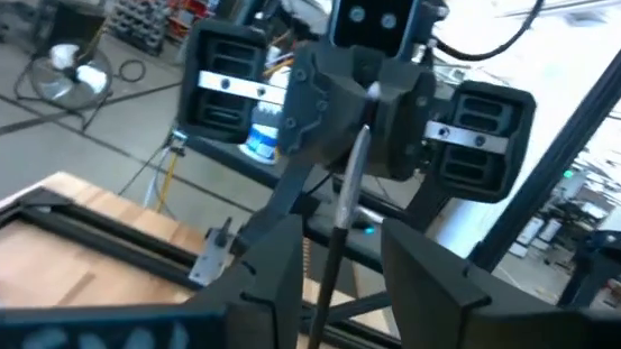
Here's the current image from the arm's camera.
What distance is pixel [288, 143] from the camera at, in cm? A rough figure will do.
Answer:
18 cm
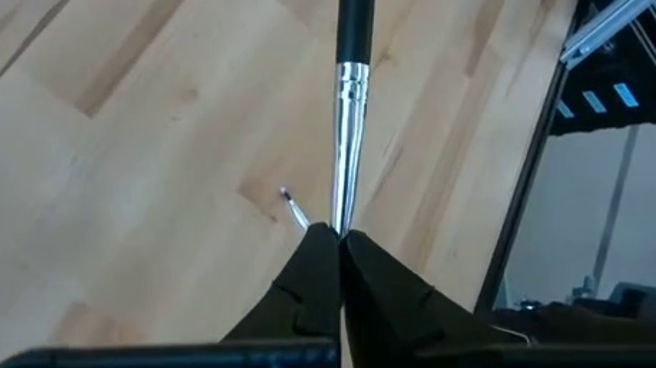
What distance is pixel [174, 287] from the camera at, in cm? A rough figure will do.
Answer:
25 cm
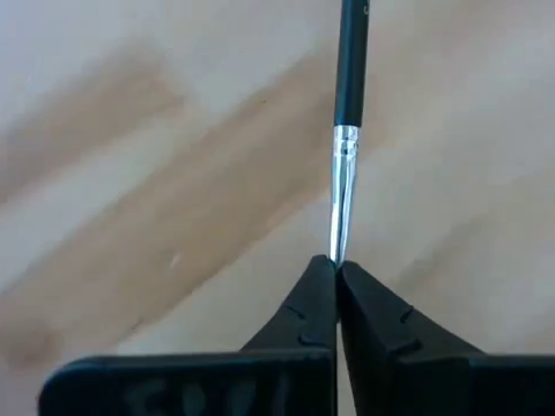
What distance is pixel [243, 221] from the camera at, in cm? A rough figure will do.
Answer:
13 cm
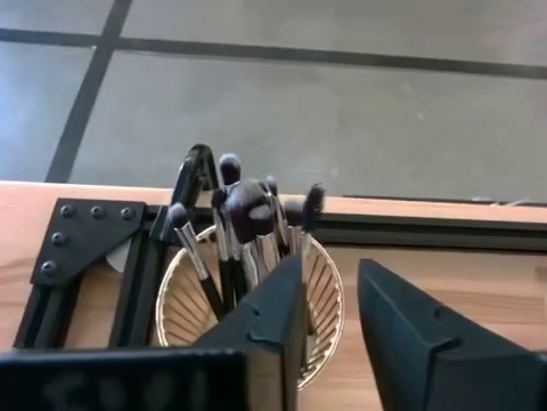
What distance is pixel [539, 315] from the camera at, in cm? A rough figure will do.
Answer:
25 cm
